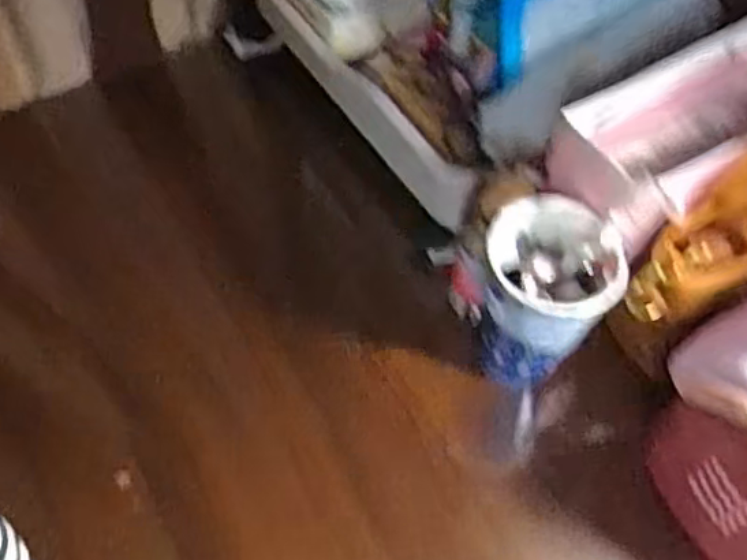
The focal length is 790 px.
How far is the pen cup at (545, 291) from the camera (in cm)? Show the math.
Edge pixels: (538, 192), (536, 386)
True span ≈ 13.8 cm
Span in pixels = √((538 - 536)² + (386 - 192)²) = 194 px
Distance from the camera = focal length × true span / span in pixels = 790 × 13.8 / 194 = 56.2 cm
